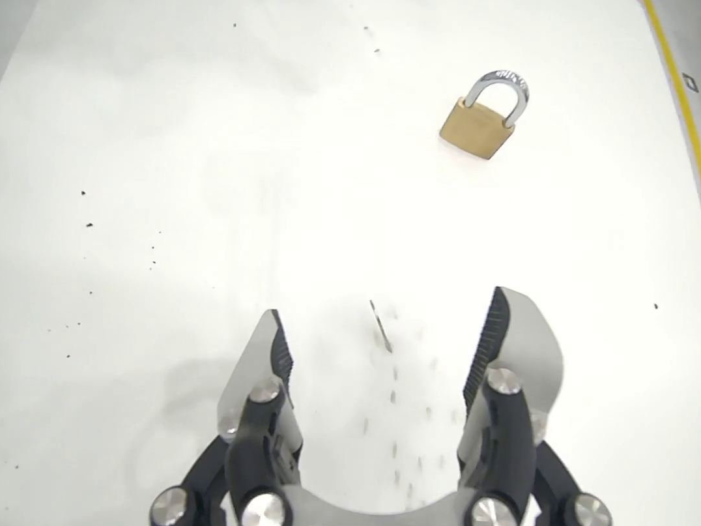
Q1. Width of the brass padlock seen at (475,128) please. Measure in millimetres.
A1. 40

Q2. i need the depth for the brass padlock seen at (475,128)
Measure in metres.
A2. 0.21

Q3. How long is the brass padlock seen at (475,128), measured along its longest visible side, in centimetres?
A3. 6

